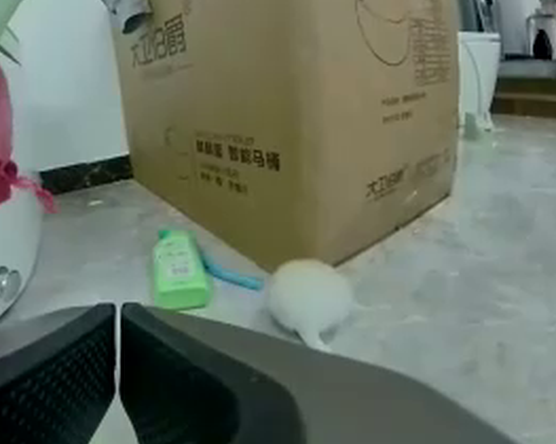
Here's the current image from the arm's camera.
The depth of point x=89, y=15 exceeds that of point x=85, y=419 by 69.0 centimetres.
The depth of point x=70, y=134 exceeds that of point x=51, y=72 by 11.5 centimetres.
The depth of point x=102, y=117 exceeds that of point x=362, y=311 by 43.6 centimetres.
The estimated depth of point x=368, y=180 from the camera is 54.3 centimetres.
Going straight from point x=102, y=117 to point x=51, y=72 covers 23.7 centimetres.
The Euclidean distance from point x=70, y=134 to point x=89, y=15 measures 42.4 centimetres.
